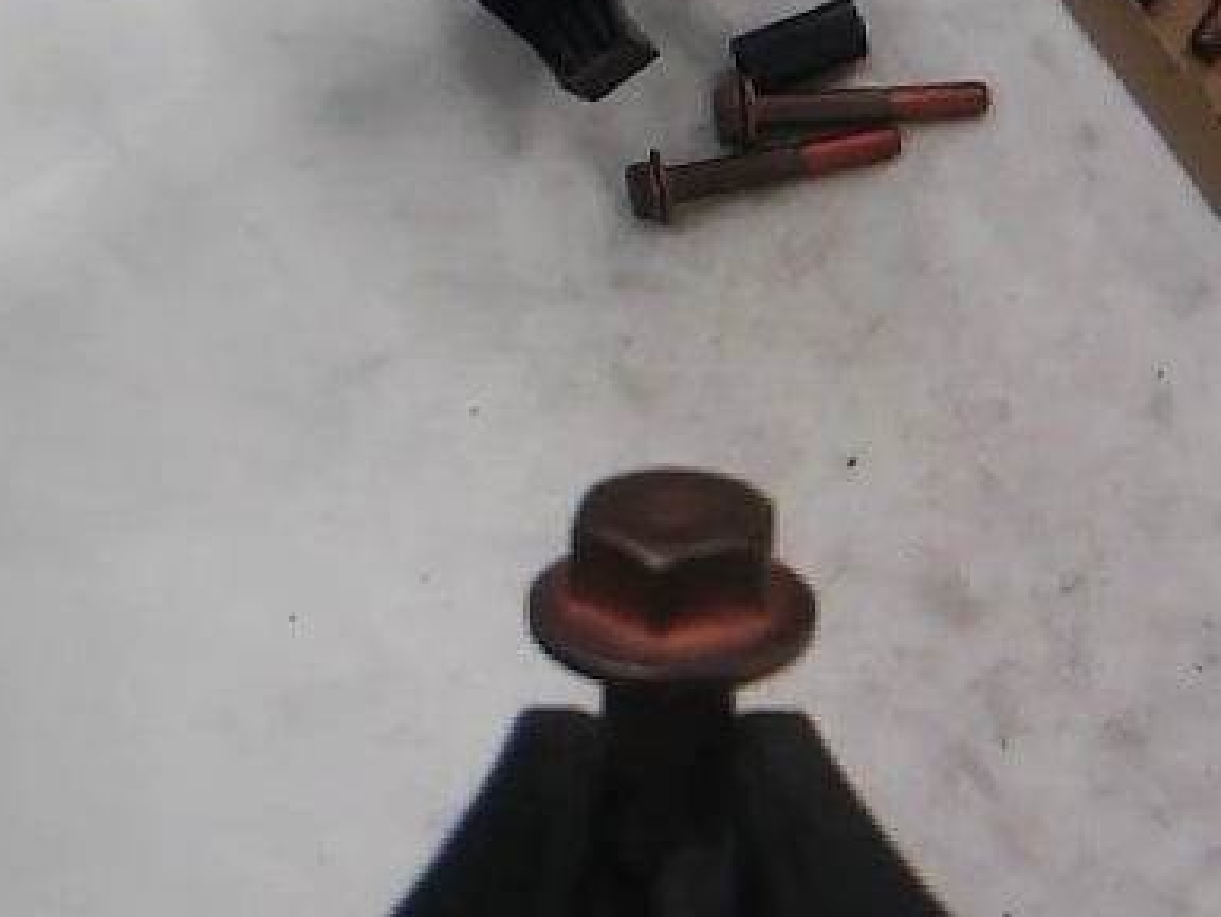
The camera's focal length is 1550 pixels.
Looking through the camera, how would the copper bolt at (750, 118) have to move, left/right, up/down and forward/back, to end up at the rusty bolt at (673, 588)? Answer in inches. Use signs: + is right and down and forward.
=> -0.8, 3.3, -12.1
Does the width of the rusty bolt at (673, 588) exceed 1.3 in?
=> No.
